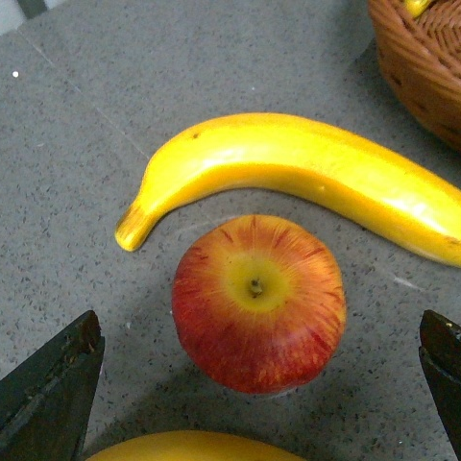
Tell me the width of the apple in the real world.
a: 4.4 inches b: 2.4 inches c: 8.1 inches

b

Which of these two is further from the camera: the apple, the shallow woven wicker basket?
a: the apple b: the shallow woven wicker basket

b

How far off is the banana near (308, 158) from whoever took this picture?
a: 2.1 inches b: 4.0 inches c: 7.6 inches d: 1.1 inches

c

